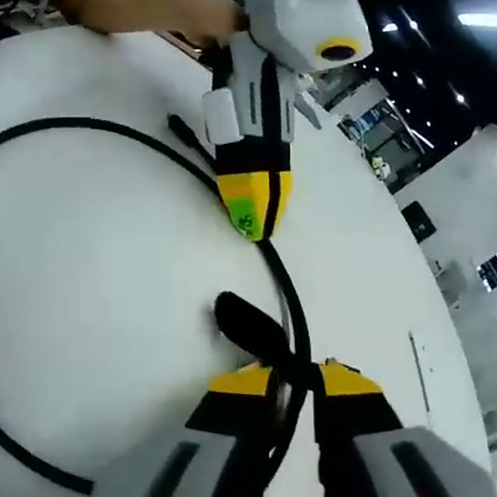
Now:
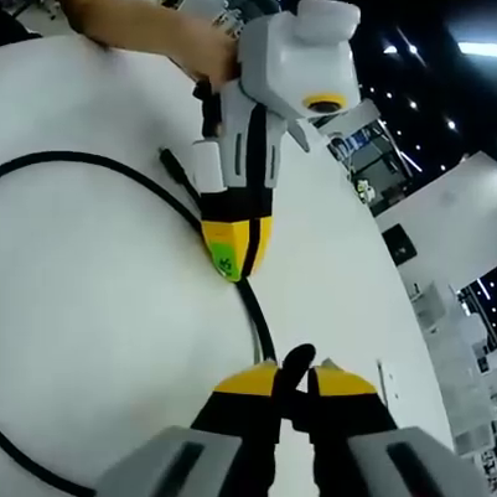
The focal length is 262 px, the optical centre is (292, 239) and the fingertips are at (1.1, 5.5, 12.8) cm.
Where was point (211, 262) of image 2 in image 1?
[229, 221]
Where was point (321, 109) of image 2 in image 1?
[335, 56]
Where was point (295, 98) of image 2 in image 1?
[307, 45]
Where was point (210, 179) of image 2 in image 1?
[225, 128]
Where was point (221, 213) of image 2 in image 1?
[238, 166]
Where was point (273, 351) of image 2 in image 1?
[304, 320]
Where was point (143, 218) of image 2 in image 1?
[155, 180]
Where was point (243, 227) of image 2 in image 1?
[262, 180]
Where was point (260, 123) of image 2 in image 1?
[272, 74]
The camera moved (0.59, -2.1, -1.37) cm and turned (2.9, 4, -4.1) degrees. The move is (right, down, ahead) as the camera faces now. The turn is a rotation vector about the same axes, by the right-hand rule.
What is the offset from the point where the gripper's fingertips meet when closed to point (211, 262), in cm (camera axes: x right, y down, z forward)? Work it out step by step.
In image 1: (229, 221)
Lens distortion: small
With the camera's turn undone = (229, 221) rotated by (-2.9, -4, 4.1) degrees = (211, 229)
Disparity in y = 229 − 262 = -33 px
Pixels from centre = 229 − 239 = -10 px
Depth = (focal length × move down − pixels from centre × move ahead) ÷ disparity = (262 × (-2.1) − (-10) × (-1.37)) ÷ (-33) = (-550.2 − 13.7) ÷ (-33) = -563.9 ÷ (-33) = 17.1 cm
Right of the camera ≈ -5.5 cm
Down from the camera ≈ 1.5 cm
From the fingertips = (right, down, depth) − fingertips = (-5.5, 1.5, 17.1) − (1.1, 5.5, 12.8) = (-6.6, -4.0, 4.3) cm
Between the fingers? no
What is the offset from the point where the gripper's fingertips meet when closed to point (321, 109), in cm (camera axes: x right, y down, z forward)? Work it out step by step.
In image 1: (335, 56)
Lens distortion: too large to triangulate
Estimated depth ≈ 15.9 cm
Right of the camera ≈ 1.9 cm
Down from the camera ≈ -8.7 cm
From the fingertips = (right, down, depth) − fingertips = (1.9, -8.7, 15.9) − (1.1, 5.5, 12.8) = (0.8, -14.2, 3.1) cm
Between the fingers? no
